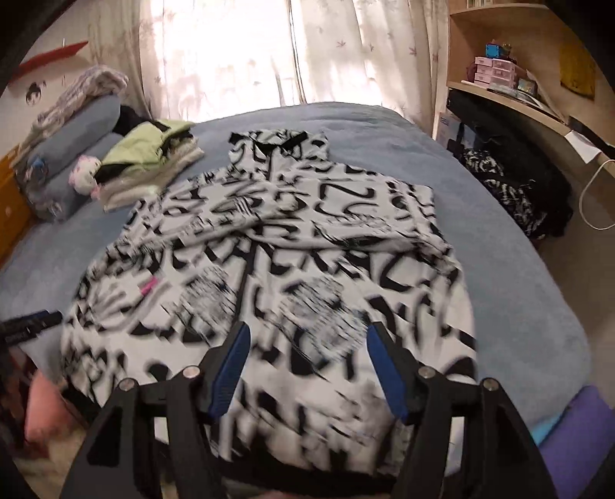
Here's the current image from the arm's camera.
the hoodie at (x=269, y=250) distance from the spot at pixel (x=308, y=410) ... 24 centimetres
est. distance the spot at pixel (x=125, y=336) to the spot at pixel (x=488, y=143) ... 123 centimetres
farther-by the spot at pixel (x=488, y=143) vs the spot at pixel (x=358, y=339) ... 44 centimetres
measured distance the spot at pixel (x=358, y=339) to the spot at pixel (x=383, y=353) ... 15 centimetres
